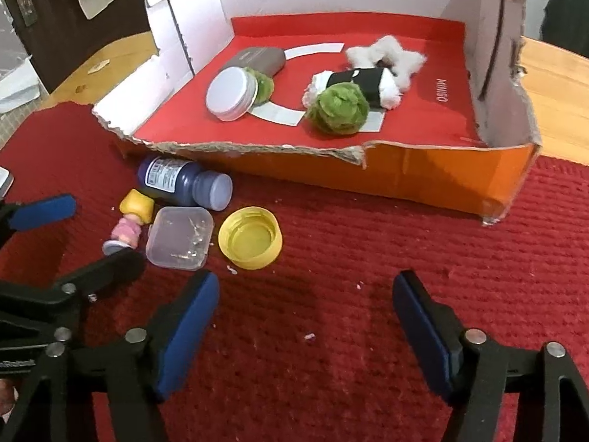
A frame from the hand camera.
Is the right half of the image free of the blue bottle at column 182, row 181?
yes

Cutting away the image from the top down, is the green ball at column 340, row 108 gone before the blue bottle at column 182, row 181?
yes

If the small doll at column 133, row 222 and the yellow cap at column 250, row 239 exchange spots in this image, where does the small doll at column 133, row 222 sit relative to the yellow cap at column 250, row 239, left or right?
right

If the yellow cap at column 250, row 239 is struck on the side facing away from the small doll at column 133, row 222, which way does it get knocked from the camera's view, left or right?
left

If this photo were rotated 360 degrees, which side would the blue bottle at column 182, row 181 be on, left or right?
left

